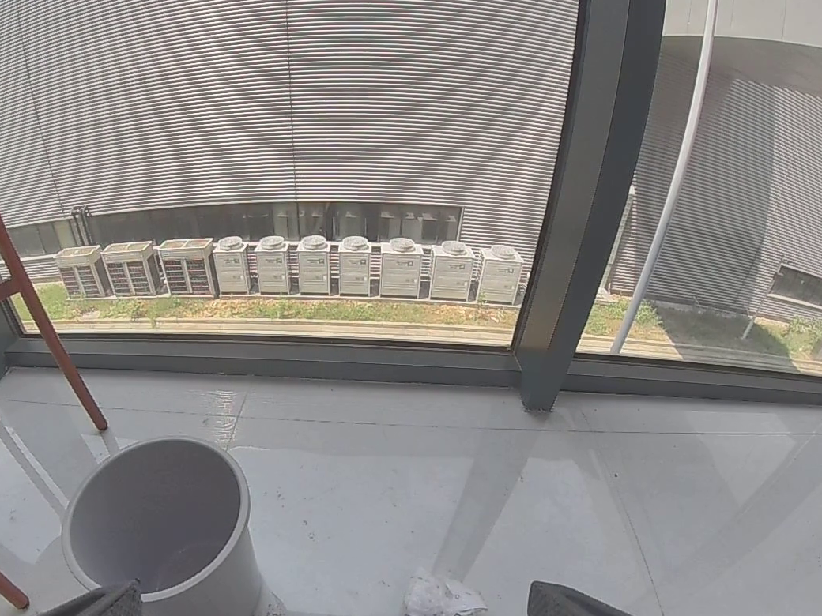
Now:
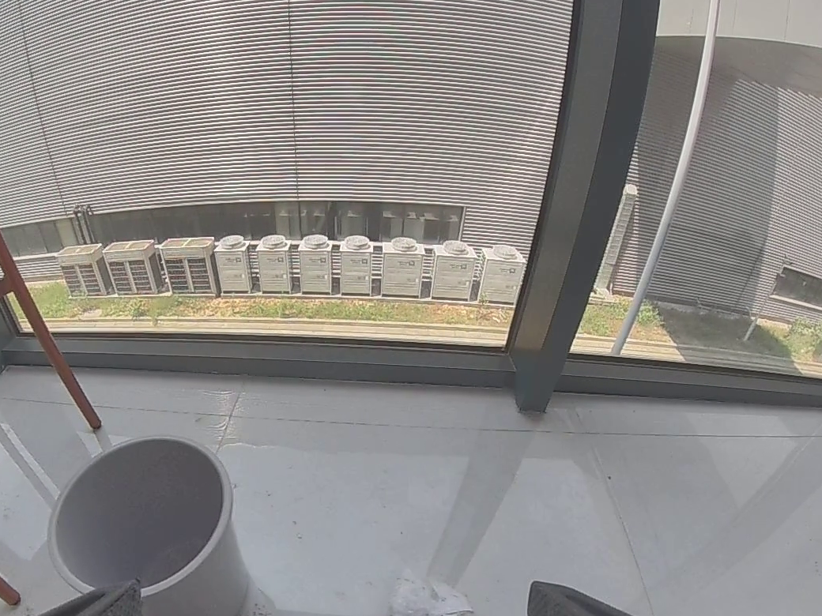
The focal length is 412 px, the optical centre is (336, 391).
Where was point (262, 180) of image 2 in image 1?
[260, 181]
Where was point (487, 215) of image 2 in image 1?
[484, 216]
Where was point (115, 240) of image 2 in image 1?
[113, 242]
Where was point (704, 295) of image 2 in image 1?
[703, 295]
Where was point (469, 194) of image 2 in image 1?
[465, 195]
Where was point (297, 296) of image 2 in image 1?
[296, 297]
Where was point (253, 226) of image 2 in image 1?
[251, 227]
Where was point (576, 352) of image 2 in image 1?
[581, 352]
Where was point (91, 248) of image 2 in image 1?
[89, 249]
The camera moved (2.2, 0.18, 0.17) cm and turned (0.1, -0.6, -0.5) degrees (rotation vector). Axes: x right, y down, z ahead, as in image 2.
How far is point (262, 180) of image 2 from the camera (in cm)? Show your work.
Match in image 1: (260, 181)
Lens distortion: too large to triangulate
Depth by eye ≈ 74.8 cm
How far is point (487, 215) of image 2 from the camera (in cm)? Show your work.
Match in image 1: (484, 216)
Lens distortion: too large to triangulate
Depth by eye ≈ 74.7 cm
